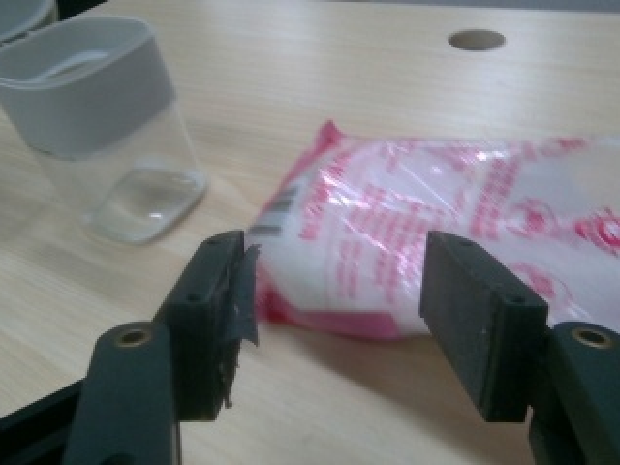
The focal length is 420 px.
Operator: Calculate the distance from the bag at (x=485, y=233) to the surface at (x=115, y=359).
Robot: 0.146 metres
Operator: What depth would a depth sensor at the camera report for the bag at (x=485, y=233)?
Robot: 0.167 metres
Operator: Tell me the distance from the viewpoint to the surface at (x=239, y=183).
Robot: 0.282 metres
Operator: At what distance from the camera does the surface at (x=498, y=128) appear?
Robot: 0.295 metres
